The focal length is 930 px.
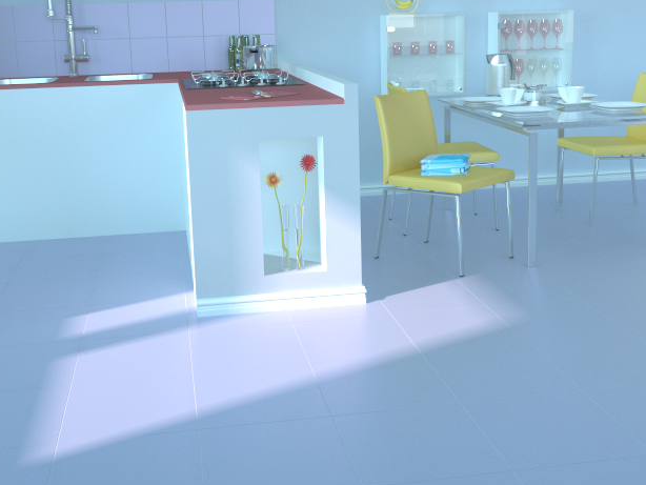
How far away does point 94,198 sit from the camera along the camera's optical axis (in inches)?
179

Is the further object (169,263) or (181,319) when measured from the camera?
(169,263)

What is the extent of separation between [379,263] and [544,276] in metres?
0.69

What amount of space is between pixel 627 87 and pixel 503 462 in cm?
385

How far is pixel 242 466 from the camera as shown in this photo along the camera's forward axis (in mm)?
2237

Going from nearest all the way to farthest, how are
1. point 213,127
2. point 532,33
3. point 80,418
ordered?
point 80,418 → point 213,127 → point 532,33

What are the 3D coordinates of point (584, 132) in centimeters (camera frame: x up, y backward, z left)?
(66, -553, -156)

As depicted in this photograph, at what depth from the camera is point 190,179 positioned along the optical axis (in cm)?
322

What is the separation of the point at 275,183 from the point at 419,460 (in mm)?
1356

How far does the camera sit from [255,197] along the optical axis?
3274mm

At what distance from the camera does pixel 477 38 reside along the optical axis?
17.3 feet

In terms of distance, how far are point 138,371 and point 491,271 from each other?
5.19 ft

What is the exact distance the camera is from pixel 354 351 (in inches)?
116

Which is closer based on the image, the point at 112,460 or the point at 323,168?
the point at 112,460

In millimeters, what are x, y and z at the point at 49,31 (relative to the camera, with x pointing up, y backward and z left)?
(1113, -4875, 1437)

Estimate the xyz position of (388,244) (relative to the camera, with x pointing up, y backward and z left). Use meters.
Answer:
(-0.01, -4.26, -0.30)

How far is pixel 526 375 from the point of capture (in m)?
2.73

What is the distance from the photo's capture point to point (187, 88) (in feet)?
12.5

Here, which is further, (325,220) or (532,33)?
(532,33)

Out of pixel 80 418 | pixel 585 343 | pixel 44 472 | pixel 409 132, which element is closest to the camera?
pixel 44 472

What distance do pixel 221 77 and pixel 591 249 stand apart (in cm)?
182

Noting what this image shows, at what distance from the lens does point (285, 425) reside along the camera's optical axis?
2.45 metres

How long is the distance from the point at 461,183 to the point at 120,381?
5.14 feet
